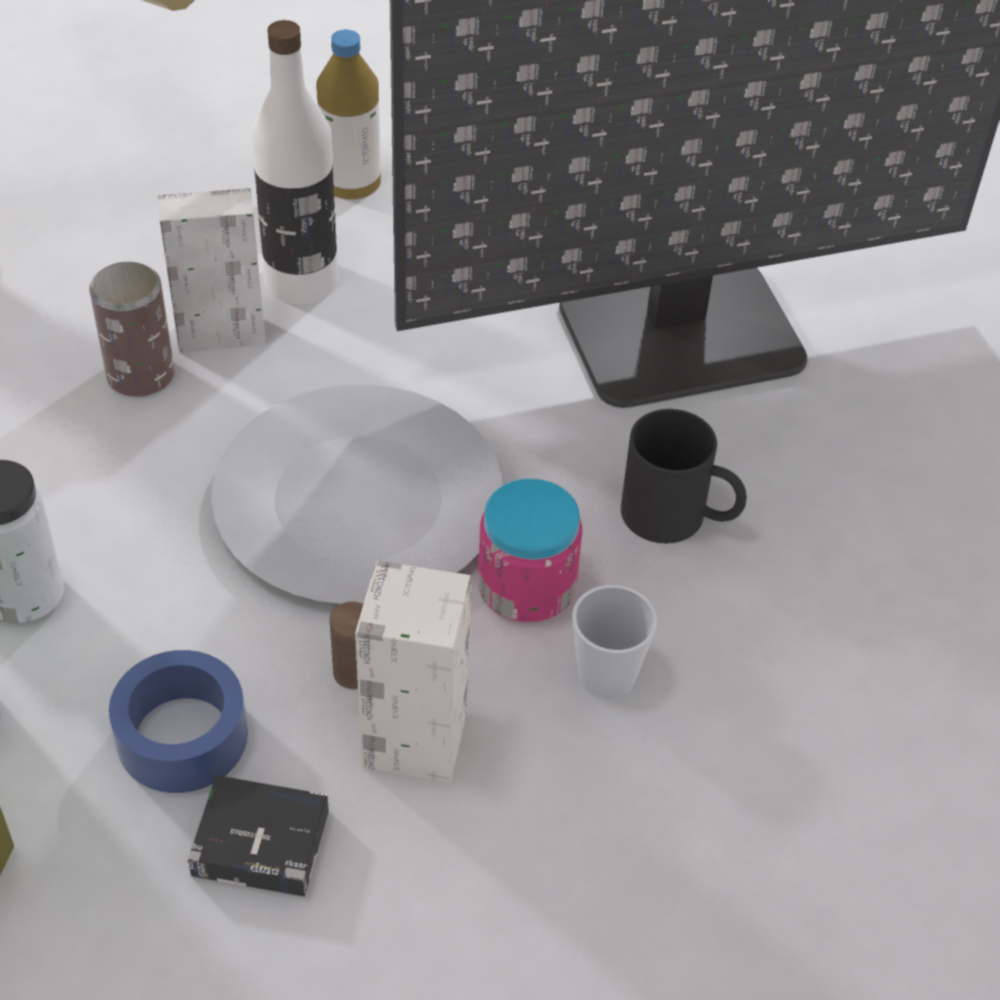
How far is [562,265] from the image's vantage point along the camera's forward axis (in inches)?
64.42

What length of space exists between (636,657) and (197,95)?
3.095ft

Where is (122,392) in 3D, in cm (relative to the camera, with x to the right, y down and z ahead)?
(-36.3, -10.3, 167.4)

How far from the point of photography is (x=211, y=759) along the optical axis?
137.8cm

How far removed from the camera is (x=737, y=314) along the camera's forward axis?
1.771 meters

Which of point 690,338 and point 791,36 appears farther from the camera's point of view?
point 690,338

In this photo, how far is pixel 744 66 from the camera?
1.520 metres

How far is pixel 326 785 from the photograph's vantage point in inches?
55.37

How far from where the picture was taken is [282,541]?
156.1 centimetres

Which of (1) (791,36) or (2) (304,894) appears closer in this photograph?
(2) (304,894)

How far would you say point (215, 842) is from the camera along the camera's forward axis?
1339 millimetres

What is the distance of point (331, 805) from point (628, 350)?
581 mm

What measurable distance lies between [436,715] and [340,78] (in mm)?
749

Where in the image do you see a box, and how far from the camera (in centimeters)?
[212,268], 164.8 centimeters

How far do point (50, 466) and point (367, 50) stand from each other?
0.718 metres

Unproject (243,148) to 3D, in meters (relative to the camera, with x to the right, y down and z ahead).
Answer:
(-0.285, -0.390, 1.935)

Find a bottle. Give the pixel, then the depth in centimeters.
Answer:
[294, 179], 165.3 centimeters

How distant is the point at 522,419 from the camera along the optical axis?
1679mm

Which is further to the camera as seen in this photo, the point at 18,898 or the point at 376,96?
the point at 376,96
